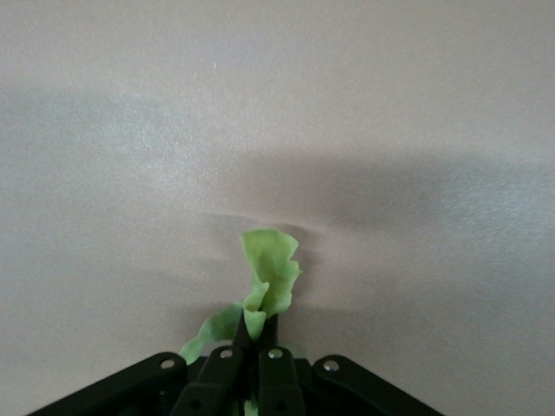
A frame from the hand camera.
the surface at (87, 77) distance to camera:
15 cm
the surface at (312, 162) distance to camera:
15 cm
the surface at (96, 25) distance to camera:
15 cm
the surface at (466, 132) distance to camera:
15 cm
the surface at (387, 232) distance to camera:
16 cm
